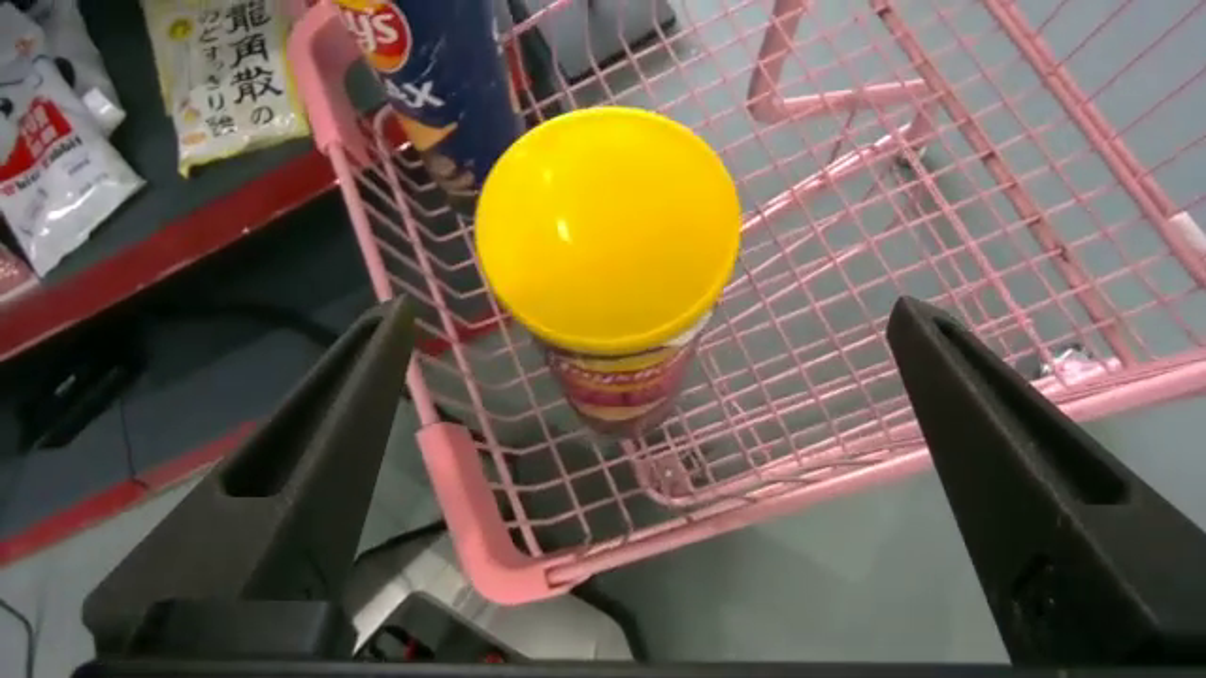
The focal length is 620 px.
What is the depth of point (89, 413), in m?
1.03
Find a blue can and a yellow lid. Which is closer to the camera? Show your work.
Blue can: at (424, 38), depth ≈ 24.9 cm
Yellow lid: at (609, 208), depth ≈ 15.6 cm
Depths: 15.6 < 24.9
Closer: yellow lid
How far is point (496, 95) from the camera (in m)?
0.30
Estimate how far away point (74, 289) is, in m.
0.61
